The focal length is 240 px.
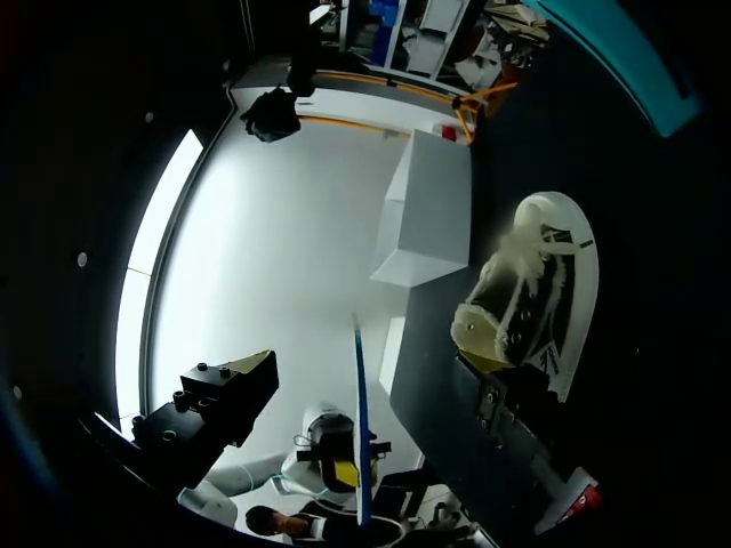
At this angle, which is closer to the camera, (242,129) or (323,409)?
(323,409)

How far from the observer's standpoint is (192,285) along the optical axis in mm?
1485

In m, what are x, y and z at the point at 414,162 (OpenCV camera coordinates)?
(0.094, -0.217, 0.443)

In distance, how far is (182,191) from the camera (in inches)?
57.59

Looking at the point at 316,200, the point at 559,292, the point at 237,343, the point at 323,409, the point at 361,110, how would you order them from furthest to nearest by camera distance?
the point at 361,110, the point at 316,200, the point at 237,343, the point at 323,409, the point at 559,292

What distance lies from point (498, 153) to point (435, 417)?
504mm

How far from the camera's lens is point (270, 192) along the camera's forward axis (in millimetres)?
1694

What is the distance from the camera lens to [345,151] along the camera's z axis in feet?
6.00

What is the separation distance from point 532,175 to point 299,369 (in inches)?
63.63

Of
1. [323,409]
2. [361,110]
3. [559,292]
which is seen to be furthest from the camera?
[361,110]

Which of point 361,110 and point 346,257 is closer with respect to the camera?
point 346,257

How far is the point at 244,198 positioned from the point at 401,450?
2.29 meters

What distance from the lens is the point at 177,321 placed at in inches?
55.55

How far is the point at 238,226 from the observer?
1616mm

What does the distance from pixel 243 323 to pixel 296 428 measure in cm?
83.2

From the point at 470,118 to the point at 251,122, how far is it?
70.14 inches

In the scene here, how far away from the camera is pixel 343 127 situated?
1878mm

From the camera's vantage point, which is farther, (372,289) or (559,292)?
(372,289)

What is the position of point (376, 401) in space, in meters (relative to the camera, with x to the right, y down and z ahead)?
(0.066, 0.906, 1.508)

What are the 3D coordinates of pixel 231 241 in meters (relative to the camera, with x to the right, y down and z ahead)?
(-1.008, -0.221, 1.589)

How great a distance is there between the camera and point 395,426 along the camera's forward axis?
1.48 metres

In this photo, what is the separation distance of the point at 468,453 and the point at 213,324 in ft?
5.73

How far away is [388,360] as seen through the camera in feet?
4.70
